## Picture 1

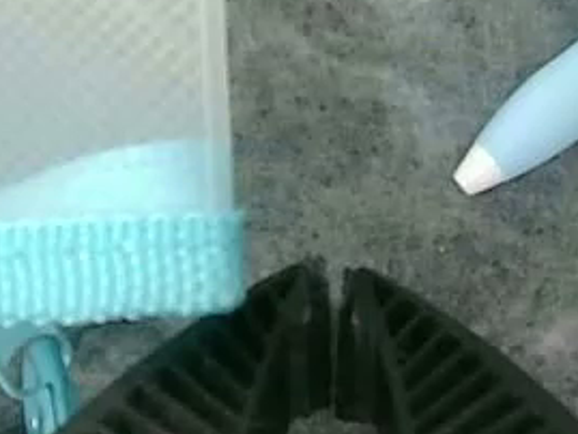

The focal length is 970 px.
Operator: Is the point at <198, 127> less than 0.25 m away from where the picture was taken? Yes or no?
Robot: Yes
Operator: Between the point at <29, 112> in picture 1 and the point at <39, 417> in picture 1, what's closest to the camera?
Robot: That's the point at <29, 112> in picture 1.
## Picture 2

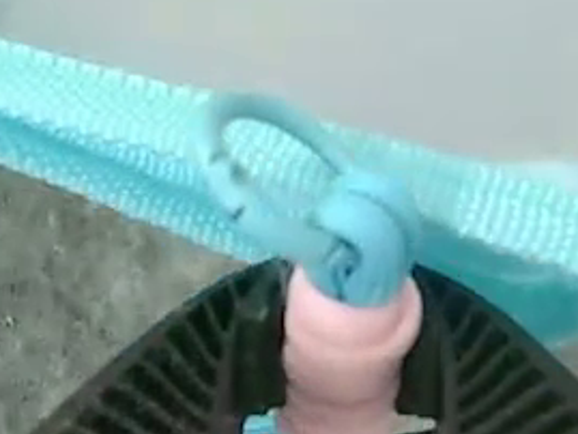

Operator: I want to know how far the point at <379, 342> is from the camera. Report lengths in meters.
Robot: 0.119 m.
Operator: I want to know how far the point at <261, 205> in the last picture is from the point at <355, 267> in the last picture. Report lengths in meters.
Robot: The distance is about 0.014 m.
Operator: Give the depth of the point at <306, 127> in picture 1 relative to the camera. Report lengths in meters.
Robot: Roughly 0.139 m.
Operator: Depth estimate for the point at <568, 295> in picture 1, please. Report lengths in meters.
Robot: About 0.140 m from the camera.
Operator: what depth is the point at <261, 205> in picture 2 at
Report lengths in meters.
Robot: It's about 0.123 m away.
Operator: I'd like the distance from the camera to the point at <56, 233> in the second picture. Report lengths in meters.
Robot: It's about 0.261 m away.
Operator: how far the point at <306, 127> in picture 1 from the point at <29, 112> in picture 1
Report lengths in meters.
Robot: My estimate is 0.041 m.
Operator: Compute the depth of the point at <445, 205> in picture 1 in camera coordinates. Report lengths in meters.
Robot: About 0.140 m.
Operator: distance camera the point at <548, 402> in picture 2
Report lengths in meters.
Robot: Maybe 0.103 m.
